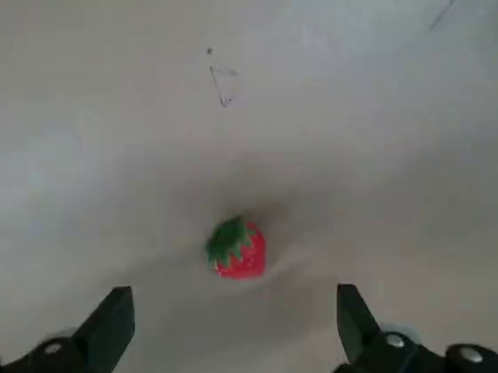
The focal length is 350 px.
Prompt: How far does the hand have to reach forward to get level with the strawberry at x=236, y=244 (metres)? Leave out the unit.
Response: 0.025

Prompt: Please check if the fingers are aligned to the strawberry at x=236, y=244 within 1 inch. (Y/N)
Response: Y.

